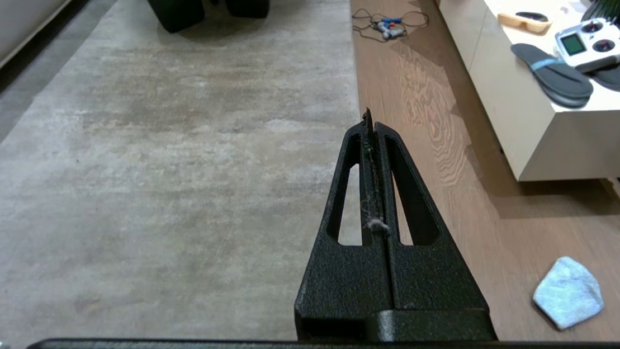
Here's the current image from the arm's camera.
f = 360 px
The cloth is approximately 0.167 meters in width.
